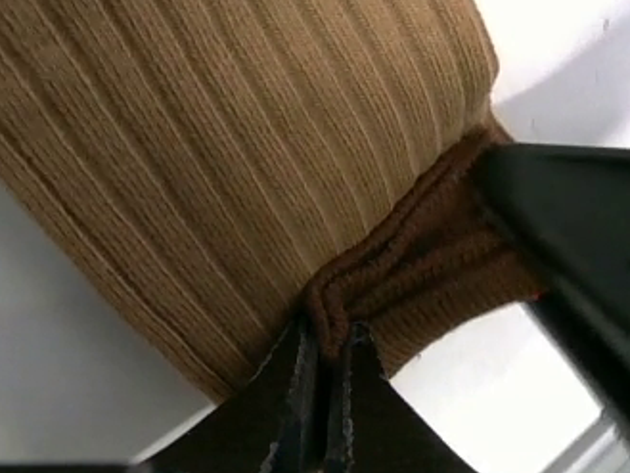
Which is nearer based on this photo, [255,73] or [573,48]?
[255,73]

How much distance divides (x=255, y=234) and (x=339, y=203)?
0.056ft

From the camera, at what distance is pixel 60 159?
4.08 inches

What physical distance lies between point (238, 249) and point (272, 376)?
25 millimetres

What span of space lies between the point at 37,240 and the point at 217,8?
4.2 centimetres

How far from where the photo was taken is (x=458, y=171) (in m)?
0.146

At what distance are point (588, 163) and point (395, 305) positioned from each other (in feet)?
0.148

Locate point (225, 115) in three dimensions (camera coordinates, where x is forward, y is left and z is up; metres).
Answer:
(0.115, 0.014, 0.018)

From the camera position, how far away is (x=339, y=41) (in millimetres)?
123

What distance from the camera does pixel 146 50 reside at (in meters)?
0.105

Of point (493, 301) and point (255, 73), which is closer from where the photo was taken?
point (255, 73)

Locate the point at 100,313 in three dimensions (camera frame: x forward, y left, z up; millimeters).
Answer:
(123, 34, -12)

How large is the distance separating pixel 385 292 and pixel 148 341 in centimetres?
4.6

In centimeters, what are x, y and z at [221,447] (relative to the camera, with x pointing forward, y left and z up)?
(8.4, 1.0, -2.4)

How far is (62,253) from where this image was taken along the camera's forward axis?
0.114 m

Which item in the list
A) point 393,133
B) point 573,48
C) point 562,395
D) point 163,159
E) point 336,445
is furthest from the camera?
point 562,395

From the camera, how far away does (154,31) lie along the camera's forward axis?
0.105 metres

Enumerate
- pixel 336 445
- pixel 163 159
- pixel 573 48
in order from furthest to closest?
pixel 573 48
pixel 163 159
pixel 336 445

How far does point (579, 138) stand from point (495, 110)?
4.0 cm

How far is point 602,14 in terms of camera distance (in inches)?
6.90

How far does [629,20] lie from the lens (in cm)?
18.4

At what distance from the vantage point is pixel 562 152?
137 millimetres
